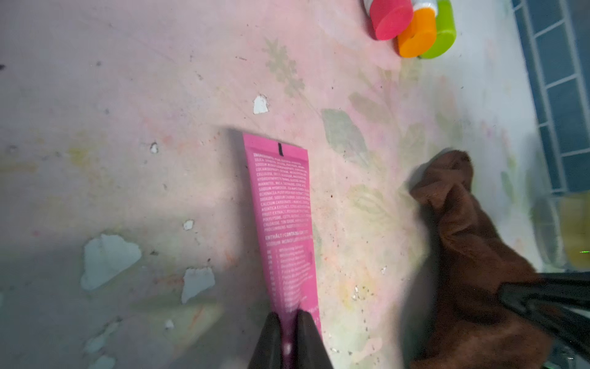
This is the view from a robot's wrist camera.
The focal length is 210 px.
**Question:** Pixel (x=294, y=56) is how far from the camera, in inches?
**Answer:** 5 in.

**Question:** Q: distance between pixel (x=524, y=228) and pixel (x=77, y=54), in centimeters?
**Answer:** 50 cm.

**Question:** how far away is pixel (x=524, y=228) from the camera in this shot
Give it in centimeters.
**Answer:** 30 cm.

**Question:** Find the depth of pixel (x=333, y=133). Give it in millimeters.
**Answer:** 141 mm.

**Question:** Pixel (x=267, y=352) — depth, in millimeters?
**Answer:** 70 mm.

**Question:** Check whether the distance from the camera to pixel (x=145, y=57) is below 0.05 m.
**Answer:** No.

